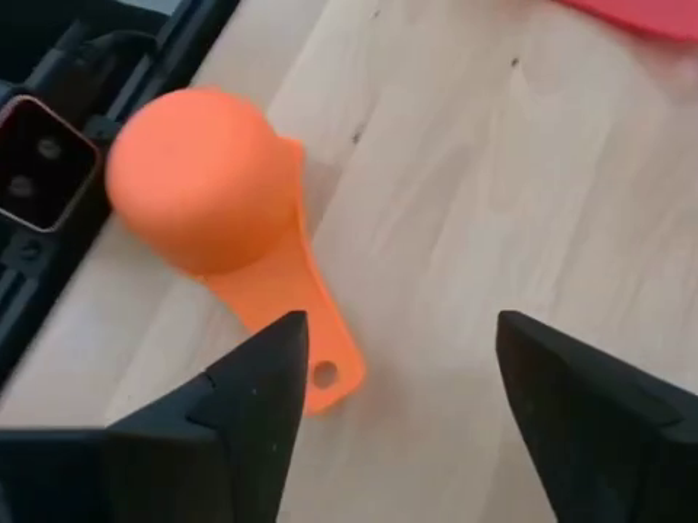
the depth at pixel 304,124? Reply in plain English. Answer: It's roughly 8.3 inches from the lens.
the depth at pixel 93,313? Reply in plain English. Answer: It's roughly 7.8 inches from the lens.
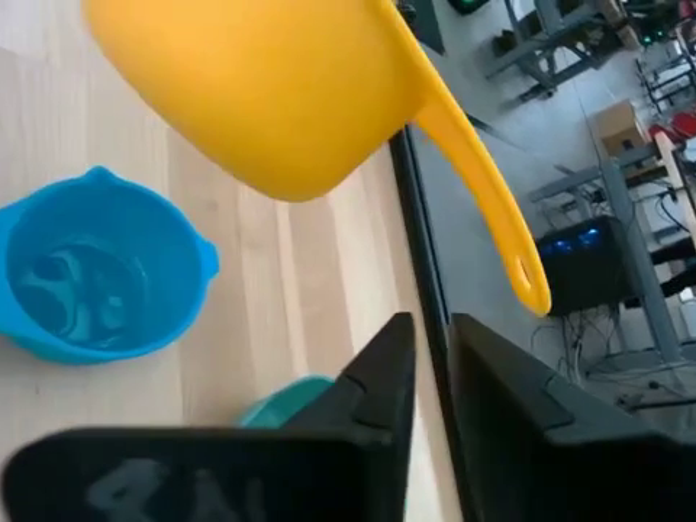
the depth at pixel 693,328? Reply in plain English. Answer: It's roughly 120.0 inches from the lens.
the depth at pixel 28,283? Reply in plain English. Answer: It's roughly 9.3 inches from the lens.
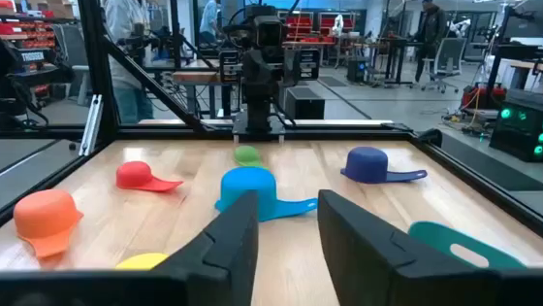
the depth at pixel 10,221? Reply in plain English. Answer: It's roughly 16.0 inches from the lens.
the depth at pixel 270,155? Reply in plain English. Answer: It's roughly 26.1 inches from the lens.
